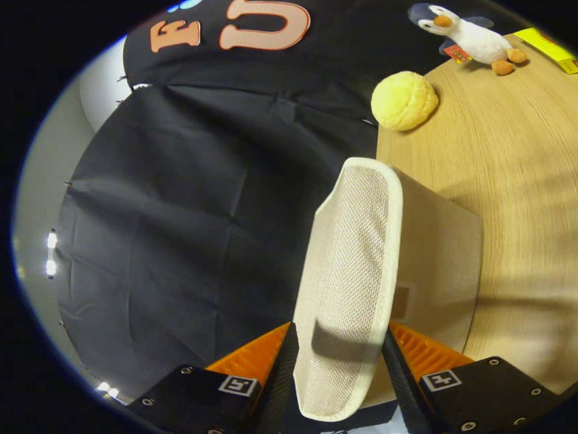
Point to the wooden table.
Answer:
(537, 184)

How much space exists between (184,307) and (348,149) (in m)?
1.023

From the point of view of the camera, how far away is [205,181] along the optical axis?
796 millimetres

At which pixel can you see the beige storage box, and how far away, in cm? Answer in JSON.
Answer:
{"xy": [443, 258], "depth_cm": 17.3}

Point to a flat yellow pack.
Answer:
[554, 50]

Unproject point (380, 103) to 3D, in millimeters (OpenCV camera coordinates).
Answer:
(186, -298, 408)

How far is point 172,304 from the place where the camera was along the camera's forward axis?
0.685 meters

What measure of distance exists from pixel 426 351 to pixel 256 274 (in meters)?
0.725

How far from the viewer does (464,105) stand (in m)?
0.281

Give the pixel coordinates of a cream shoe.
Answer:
[348, 265]

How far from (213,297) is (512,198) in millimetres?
860

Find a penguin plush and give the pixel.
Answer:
(472,40)

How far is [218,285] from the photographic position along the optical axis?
728 millimetres

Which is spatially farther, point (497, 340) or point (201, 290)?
point (201, 290)

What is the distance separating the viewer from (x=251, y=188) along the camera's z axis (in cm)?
82.1

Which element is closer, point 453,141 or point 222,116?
point 453,141

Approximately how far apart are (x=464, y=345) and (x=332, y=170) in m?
0.914

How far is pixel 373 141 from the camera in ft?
3.085

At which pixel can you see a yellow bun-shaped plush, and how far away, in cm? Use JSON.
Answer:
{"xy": [403, 101], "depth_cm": 35.8}

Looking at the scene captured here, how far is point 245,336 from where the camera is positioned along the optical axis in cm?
70.0

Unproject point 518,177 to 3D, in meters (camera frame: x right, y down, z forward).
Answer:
(0.297, -0.074, 0.171)

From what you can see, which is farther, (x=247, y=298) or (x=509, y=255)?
(x=247, y=298)

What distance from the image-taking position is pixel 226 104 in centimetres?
85.6
